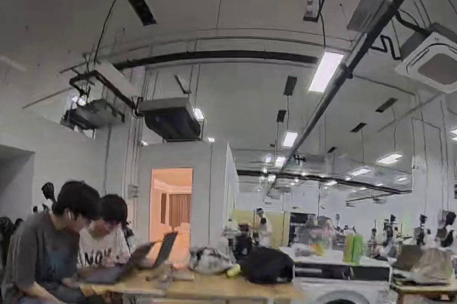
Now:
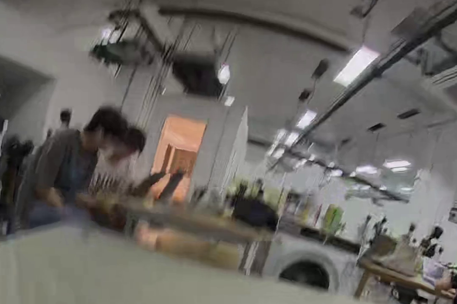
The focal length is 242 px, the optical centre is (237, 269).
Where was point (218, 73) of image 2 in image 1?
[193, 113]
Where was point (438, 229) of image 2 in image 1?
[449, 214]
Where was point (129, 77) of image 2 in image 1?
[106, 138]
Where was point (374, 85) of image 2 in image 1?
[348, 86]
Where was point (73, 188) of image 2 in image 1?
[58, 277]
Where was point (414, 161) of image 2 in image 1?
[405, 150]
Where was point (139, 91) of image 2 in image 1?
[119, 150]
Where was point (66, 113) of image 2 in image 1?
[47, 189]
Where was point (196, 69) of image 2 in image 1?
[167, 115]
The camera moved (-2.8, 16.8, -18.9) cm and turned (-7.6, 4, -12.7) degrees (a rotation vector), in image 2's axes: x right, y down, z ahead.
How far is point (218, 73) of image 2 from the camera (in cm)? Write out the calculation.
Same point in image 1: (193, 113)
Lens distortion: too large to triangulate
Depth ≈ 417.1 cm
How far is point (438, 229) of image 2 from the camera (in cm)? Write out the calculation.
Same point in image 1: (449, 214)
Lens distortion: too large to triangulate
Depth ≈ 336.8 cm
